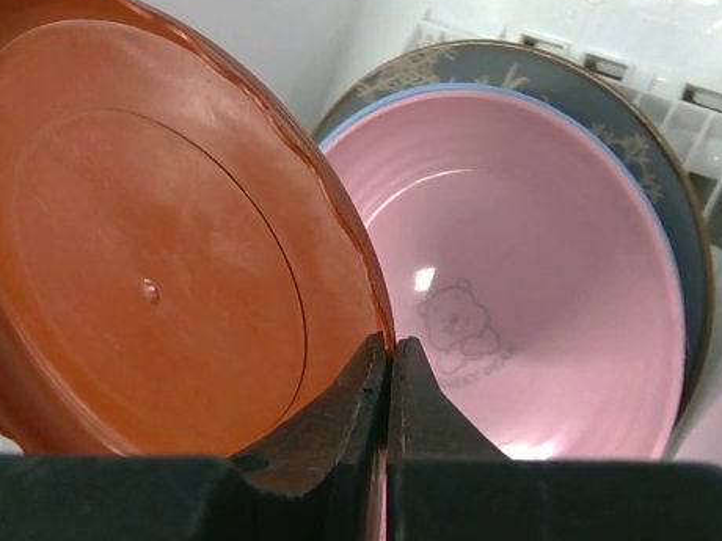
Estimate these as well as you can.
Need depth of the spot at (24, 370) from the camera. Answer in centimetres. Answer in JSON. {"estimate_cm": 21.9}
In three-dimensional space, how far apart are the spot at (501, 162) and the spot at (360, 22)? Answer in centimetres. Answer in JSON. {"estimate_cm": 13.5}
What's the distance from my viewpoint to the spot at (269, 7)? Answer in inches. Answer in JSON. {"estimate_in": 11.5}
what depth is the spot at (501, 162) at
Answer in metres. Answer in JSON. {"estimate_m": 0.247}
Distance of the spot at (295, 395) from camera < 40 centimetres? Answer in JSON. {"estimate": true}
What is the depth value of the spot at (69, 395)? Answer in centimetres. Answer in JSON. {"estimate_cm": 21.9}
